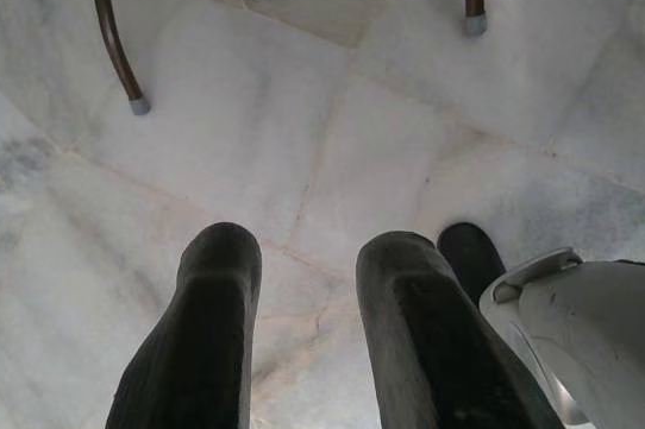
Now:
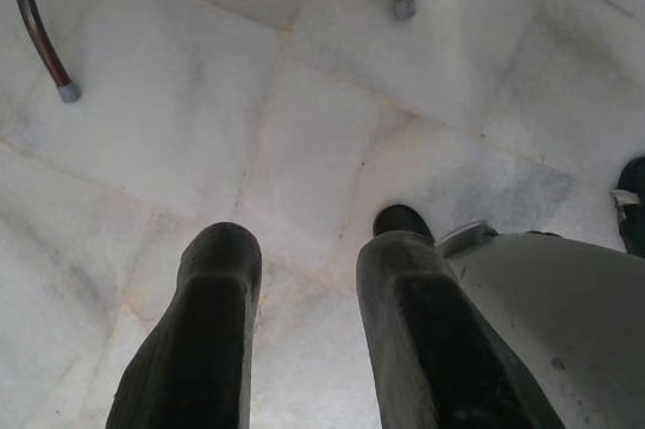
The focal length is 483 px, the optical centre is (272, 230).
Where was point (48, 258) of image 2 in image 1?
[114, 263]
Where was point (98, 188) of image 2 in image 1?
[164, 197]
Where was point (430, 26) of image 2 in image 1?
[501, 43]
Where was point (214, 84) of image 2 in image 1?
[280, 99]
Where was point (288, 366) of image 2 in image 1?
[344, 381]
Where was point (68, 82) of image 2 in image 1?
[140, 96]
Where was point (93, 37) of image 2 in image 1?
[164, 52]
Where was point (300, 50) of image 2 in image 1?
[366, 66]
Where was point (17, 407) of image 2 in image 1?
[79, 404]
